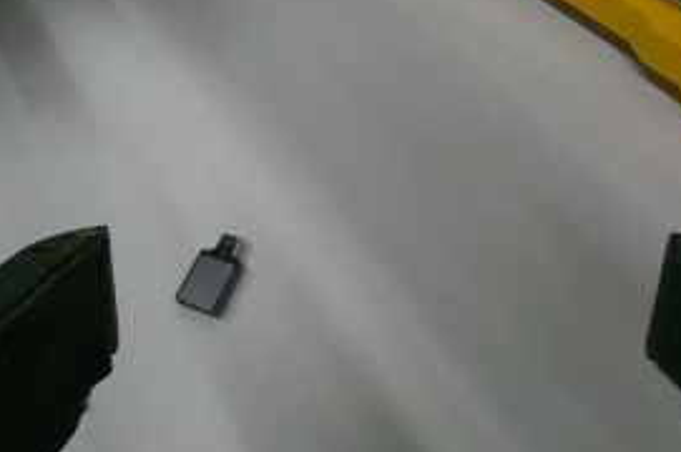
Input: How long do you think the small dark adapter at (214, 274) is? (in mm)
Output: 27 millimetres.
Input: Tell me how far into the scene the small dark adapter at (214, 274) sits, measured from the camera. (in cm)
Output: 17.2 centimetres.
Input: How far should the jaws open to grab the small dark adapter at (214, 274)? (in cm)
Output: 1.5 centimetres.
